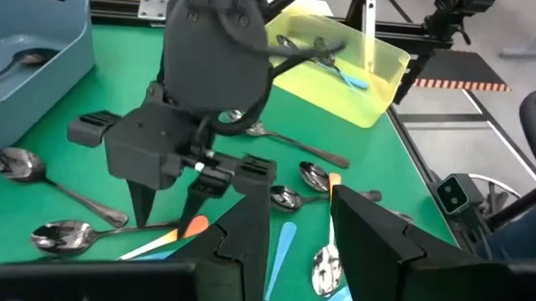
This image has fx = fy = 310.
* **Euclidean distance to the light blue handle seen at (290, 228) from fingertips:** 27.8 cm.
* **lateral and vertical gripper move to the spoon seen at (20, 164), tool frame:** 29.7 cm left, 8.6 cm down.
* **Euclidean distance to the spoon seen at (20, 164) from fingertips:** 38.2 cm.
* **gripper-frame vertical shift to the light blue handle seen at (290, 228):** 16.8 cm down.
